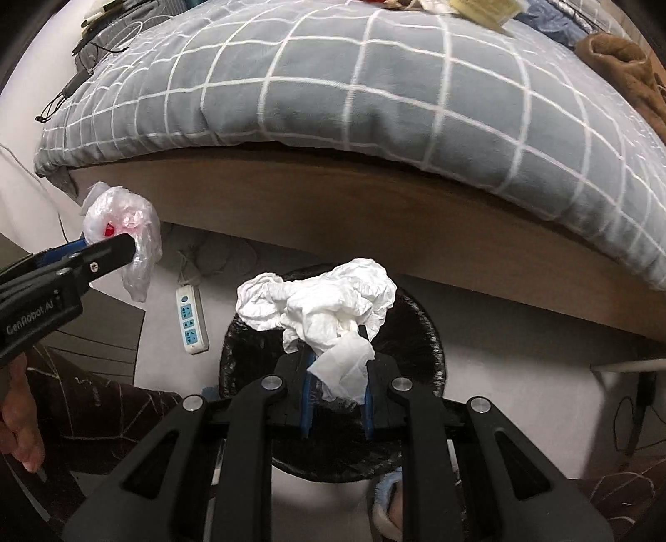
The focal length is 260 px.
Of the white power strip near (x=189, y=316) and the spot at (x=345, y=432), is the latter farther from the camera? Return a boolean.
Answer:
False
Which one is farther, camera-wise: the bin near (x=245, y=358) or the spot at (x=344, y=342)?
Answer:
bin near (x=245, y=358)
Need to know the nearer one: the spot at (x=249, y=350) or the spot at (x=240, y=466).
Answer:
spot at (x=240, y=466)
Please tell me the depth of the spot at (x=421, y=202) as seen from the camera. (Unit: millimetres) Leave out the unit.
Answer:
190
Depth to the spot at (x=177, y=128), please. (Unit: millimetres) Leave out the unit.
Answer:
143
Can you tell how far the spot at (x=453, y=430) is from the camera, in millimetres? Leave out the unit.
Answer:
63
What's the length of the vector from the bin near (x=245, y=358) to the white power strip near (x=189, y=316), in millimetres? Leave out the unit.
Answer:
336
